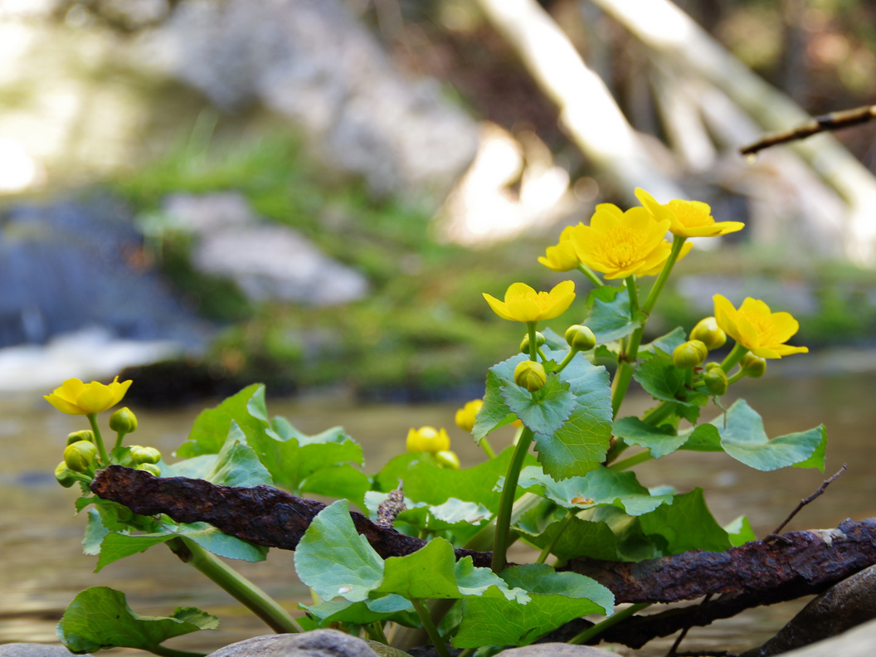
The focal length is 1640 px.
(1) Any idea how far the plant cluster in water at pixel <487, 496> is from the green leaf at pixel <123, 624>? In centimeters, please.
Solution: around 15.5 centimeters
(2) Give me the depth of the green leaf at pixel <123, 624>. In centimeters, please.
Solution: around 66.1 centimeters
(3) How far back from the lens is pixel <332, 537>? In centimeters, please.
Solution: around 62.4 centimeters
